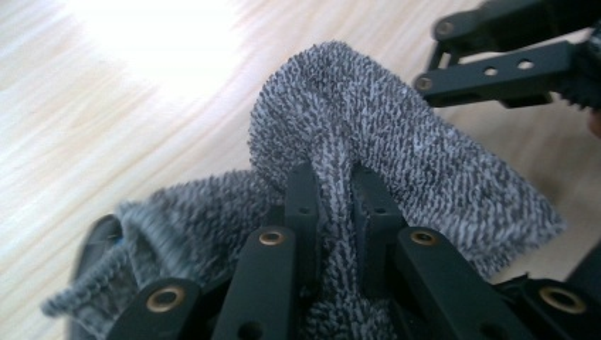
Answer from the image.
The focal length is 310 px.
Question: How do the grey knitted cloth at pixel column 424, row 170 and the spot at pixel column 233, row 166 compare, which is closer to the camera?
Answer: The grey knitted cloth at pixel column 424, row 170

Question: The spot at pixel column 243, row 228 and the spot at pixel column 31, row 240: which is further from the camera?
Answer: The spot at pixel column 31, row 240

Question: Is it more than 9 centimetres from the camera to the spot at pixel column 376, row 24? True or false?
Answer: True

